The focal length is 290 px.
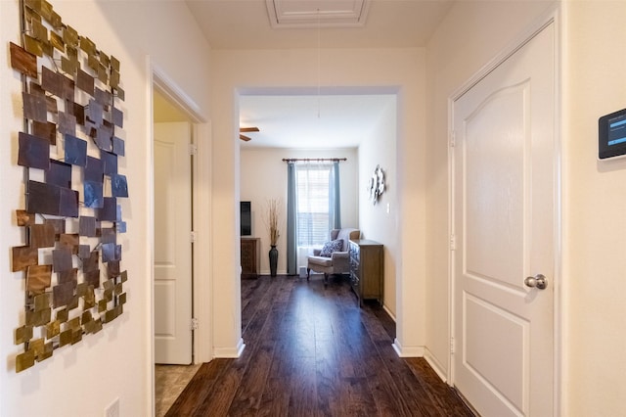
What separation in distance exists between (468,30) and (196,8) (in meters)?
1.90

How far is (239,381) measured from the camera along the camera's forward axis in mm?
2219

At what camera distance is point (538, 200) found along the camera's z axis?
1356 millimetres

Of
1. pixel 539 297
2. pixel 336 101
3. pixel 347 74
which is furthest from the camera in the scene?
pixel 336 101

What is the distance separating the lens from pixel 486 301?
175 cm

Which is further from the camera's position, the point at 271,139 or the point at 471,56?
the point at 271,139

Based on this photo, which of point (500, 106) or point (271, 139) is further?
point (271, 139)

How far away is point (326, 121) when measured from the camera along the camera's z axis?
4672 millimetres

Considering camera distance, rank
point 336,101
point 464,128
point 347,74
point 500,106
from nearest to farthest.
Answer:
1. point 500,106
2. point 464,128
3. point 347,74
4. point 336,101

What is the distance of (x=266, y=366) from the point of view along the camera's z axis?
243cm

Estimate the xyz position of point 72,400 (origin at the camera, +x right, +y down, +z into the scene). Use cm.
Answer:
(-88, 70, 106)

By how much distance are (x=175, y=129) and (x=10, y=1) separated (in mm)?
1660

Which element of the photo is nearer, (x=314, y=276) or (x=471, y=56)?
(x=471, y=56)

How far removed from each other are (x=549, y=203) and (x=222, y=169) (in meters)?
2.30

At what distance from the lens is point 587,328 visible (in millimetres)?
1113

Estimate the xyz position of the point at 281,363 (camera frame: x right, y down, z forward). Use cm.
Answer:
(-27, 133, 248)

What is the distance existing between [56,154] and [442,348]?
8.58ft

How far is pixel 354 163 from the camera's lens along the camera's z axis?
257 inches

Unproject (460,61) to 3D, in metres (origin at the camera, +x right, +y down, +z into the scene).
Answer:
(1.04, -1.04, 2.04)

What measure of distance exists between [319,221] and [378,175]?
7.93 feet

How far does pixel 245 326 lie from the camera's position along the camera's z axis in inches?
131

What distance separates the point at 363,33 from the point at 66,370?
2756 mm

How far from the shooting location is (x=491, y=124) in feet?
5.58
